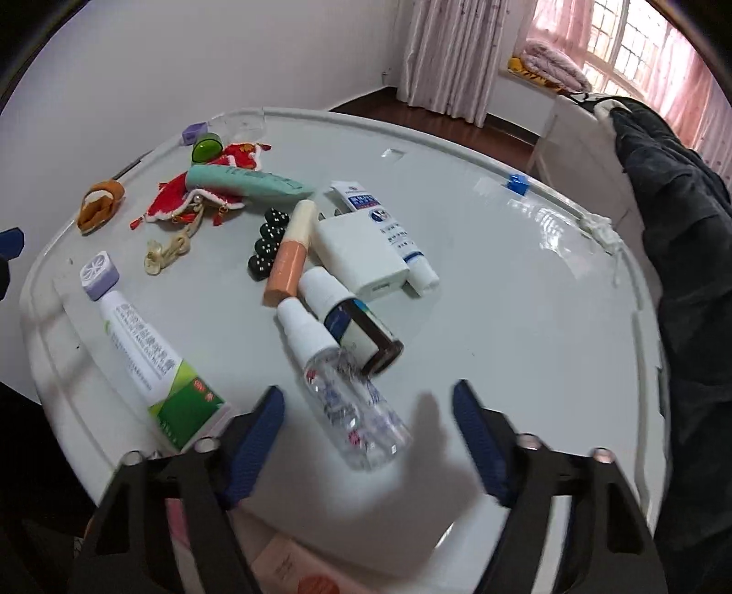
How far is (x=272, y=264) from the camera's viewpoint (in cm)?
16.3

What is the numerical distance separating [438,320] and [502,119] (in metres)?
1.924

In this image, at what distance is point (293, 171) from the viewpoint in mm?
232

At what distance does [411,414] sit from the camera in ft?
0.423

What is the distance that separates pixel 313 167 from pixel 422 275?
0.162 m

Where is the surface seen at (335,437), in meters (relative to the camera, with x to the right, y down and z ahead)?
(-0.015, 0.055, 0.119)

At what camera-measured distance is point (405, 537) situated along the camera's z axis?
96 millimetres

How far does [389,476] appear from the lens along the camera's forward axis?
112 millimetres

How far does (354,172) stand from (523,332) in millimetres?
196

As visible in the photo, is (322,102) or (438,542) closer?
(438,542)

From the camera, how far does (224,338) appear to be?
13.9 cm

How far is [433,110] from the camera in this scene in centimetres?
136.2

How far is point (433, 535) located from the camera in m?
0.097

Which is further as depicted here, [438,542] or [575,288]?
[575,288]

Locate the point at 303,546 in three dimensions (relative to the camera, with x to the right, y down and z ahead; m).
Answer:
(-0.028, 0.098, 0.089)

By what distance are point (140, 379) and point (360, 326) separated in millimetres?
116

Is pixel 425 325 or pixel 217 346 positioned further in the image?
pixel 425 325
